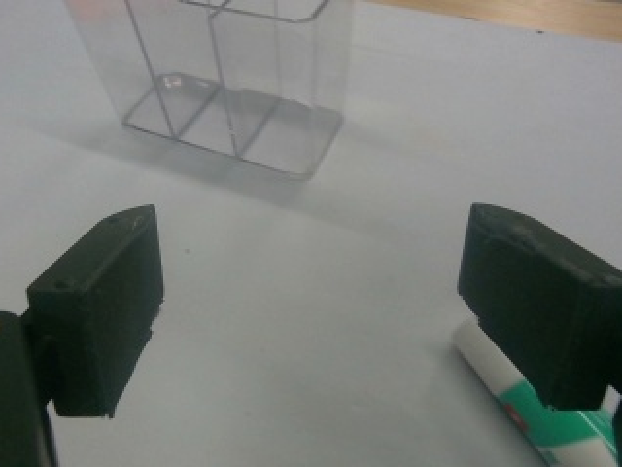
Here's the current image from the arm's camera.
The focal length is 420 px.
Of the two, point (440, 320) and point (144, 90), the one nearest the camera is point (440, 320).
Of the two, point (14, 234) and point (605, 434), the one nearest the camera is point (605, 434).
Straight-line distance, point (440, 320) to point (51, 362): 15 cm.
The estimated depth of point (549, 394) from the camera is 8 cm.
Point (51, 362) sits 6 cm from the camera.
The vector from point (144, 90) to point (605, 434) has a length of 24 cm.
